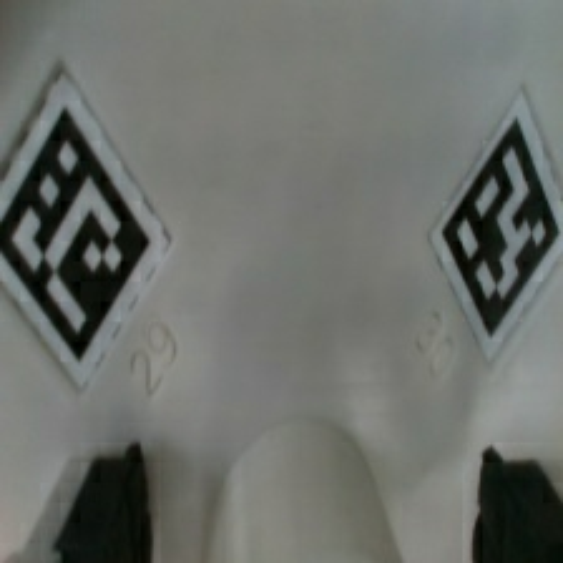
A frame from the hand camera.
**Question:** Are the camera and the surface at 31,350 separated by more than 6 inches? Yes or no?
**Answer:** No

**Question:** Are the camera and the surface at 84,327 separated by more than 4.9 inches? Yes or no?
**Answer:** No

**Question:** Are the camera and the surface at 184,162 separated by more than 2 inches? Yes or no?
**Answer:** Yes

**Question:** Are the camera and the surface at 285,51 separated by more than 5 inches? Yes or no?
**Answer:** No

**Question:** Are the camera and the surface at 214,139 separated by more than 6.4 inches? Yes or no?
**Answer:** No

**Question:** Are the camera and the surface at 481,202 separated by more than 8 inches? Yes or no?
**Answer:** No

